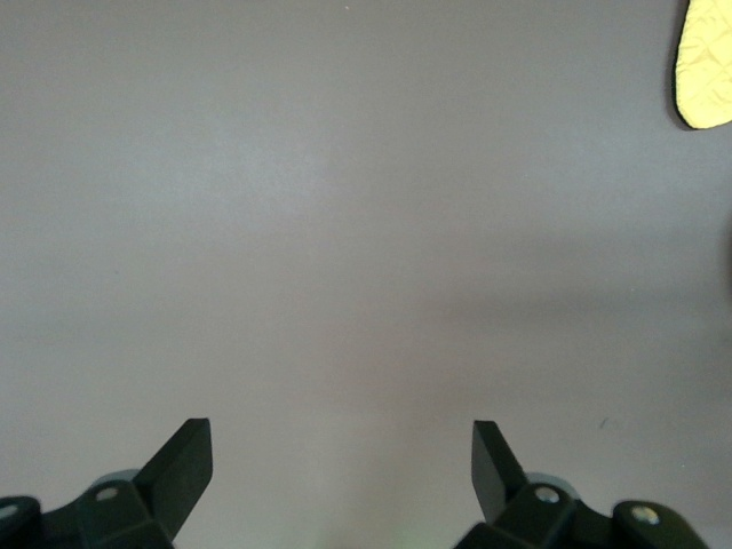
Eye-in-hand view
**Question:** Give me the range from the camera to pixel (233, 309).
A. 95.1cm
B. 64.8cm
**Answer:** B

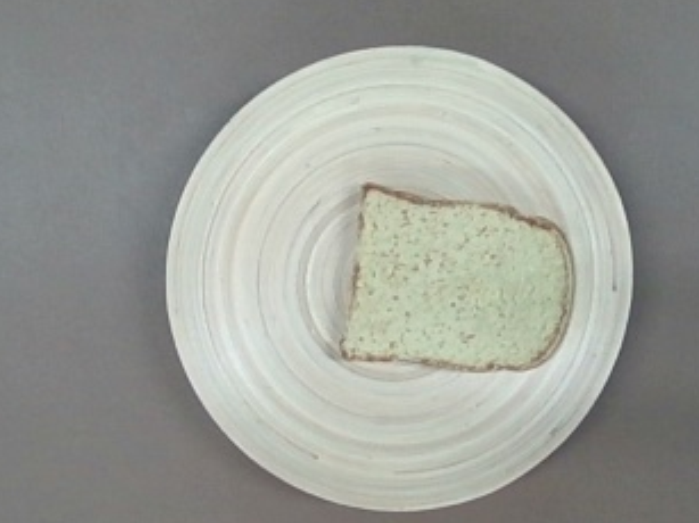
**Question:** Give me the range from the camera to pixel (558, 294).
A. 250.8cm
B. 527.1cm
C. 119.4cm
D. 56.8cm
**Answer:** D

